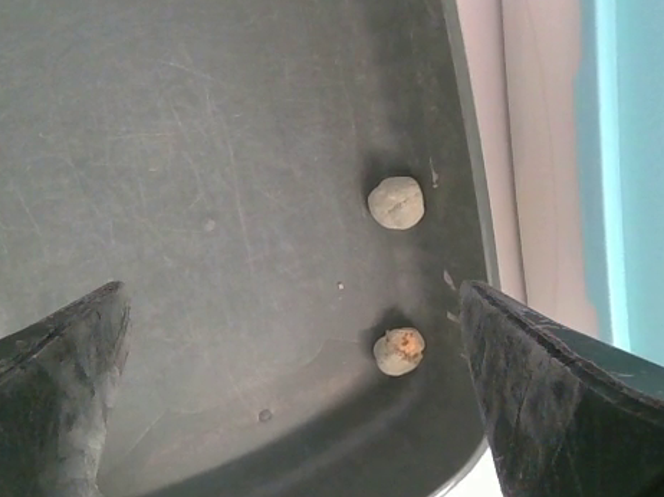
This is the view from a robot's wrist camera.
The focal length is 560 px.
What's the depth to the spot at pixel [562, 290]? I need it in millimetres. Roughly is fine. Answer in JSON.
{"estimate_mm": 342}

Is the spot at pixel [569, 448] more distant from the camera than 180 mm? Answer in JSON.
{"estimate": false}

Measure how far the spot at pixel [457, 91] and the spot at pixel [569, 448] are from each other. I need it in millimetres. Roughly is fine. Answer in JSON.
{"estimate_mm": 205}

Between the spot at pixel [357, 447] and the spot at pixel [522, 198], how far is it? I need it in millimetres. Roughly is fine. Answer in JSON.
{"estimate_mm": 187}

